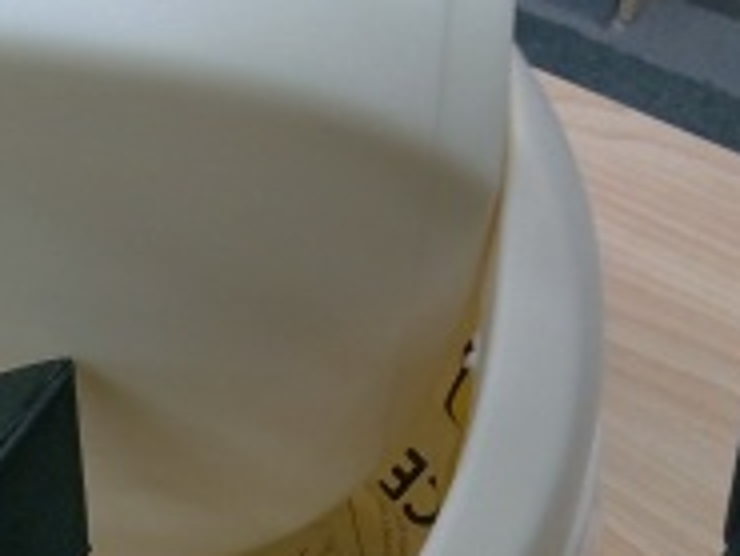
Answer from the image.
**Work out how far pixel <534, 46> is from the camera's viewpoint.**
148.3 centimetres.

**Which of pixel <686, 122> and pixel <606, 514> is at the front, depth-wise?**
Pixel <606, 514>.

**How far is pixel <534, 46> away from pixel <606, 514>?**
132.6 centimetres.

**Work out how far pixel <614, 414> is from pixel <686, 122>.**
118.7 centimetres.

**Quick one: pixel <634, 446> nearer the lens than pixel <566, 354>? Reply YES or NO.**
NO.

